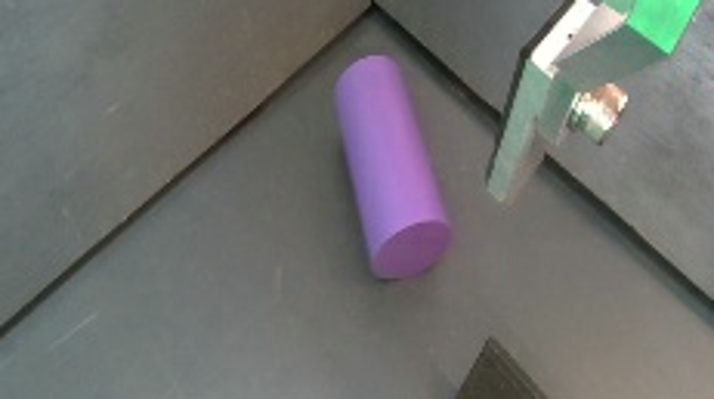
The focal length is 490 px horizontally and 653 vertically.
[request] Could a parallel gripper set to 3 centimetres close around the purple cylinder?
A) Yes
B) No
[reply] B
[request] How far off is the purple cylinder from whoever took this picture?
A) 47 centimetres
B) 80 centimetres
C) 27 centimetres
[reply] C
